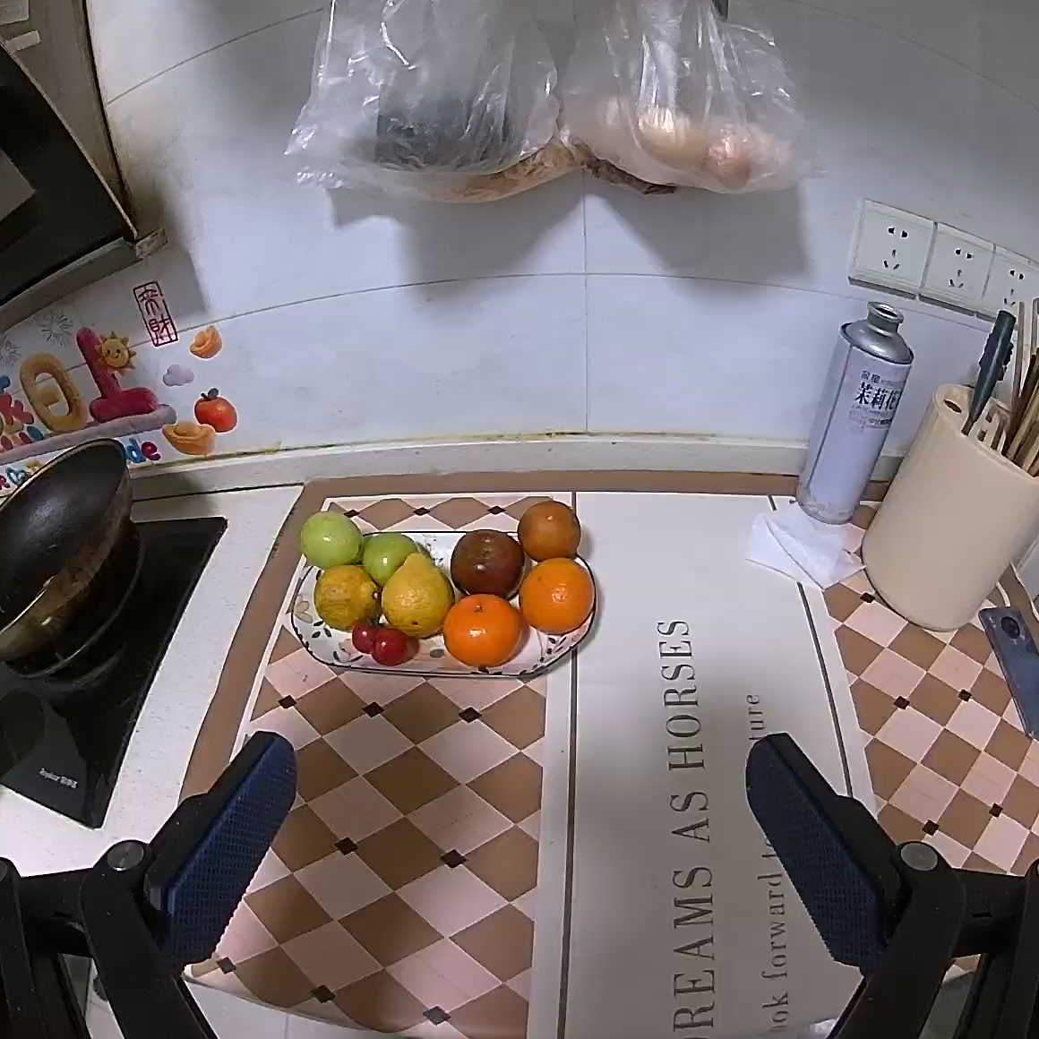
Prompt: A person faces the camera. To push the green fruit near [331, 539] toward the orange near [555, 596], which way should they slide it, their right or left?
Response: Left

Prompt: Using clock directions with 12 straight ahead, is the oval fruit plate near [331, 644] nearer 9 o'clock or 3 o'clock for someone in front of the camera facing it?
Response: 3 o'clock

